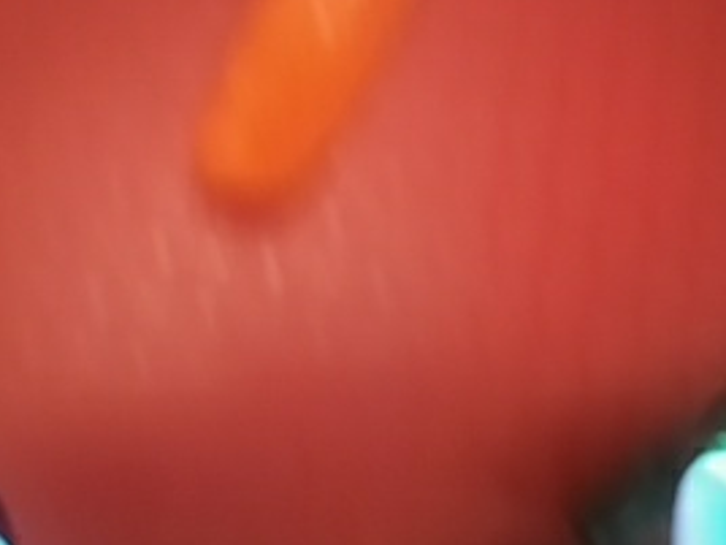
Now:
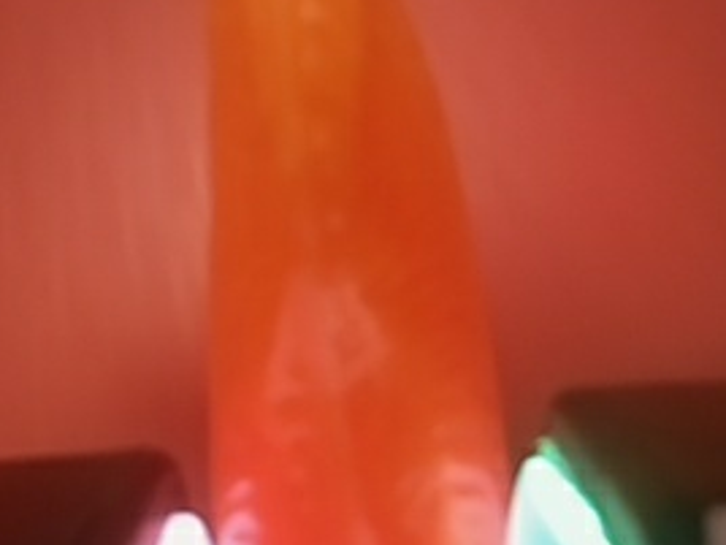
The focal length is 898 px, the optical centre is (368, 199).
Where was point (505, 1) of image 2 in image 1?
[534, 9]
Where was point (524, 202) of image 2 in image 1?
[546, 183]
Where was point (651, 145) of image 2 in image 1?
[655, 139]
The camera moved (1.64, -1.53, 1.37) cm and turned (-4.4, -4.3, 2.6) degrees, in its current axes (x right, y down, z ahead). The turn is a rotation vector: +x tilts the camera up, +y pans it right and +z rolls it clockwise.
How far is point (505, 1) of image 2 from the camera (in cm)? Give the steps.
Same point in image 1: (534, 9)
Lens distortion: small
With the camera's turn undone = (534, 9) rotated by (4.4, 4.3, -2.6) degrees = (598, -78)
Disparity in x = 598 - 505 = 93 px
Pixels from centre = 598 - 368 = 230 px
Depth = (focal length × move right - pixels from centre × move ahead) / disparity = (898 × 1.64 - 230 × 1.37) / 93 = (1472.72 - 315.1) / 93 = 1157.62 / 93 = 12.4 cm
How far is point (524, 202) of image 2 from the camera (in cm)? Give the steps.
Same point in image 1: (546, 183)
Lens distortion: small
With the camera's turn undone = (546, 183) rotated by (4.4, 4.3, -2.6) degrees = (616, 103)
Disparity in y = 103 - 202 = -99 px
Pixels from centre = 103 - 199 = -96 px
Depth = (focal length × move down - pixels from centre × move ahead) / disparity = (898 × (-1.53) - (-96) × 1.37) / (-99) = (-1373.94 - (-131.52)) / (-99) = -1242.42 / (-99) = 12.5 cm
